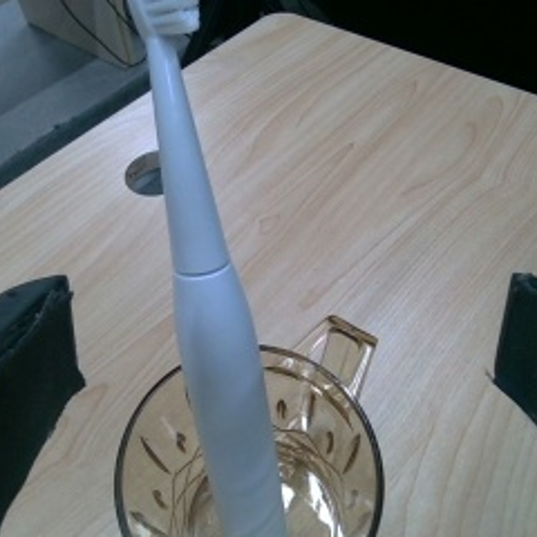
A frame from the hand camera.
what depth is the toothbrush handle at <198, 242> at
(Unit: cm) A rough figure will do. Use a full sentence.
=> The toothbrush handle at <198, 242> has a depth from the camera of 12 centimetres.
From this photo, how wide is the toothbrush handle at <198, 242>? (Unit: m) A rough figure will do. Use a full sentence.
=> The toothbrush handle at <198, 242> is roughly 0.01 metres across.
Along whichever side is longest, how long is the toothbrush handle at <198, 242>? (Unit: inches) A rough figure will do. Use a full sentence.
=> The estimate for the length of the toothbrush handle at <198, 242> is 2 inches.
